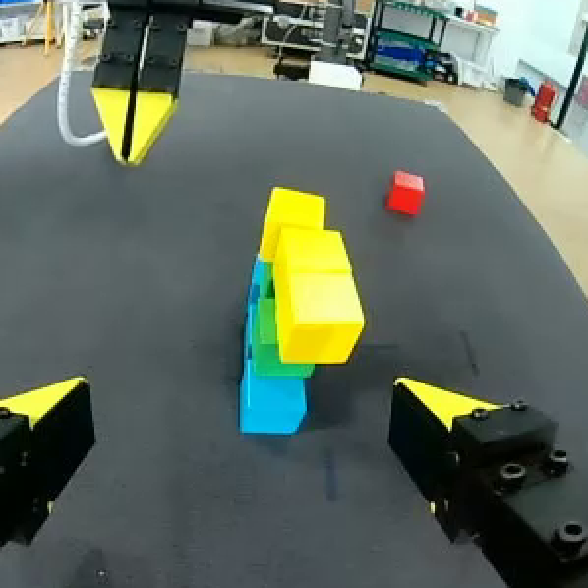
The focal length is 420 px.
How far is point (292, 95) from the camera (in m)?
0.607
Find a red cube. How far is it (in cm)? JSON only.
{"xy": [408, 185], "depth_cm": 37.6}
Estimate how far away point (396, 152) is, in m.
0.495
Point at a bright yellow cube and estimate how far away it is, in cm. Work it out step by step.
Position in the image: (307, 252)
Edges: (277, 251), (345, 248)
Size in the image = √((345 - 277)² + (251 - 248)²) = 68 px
True size ≈ 3.3 cm
Distance from the camera = focal length × true size / size in the image = 420 × 3.3 / 68 = 20.4 cm
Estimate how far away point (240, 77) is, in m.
0.654
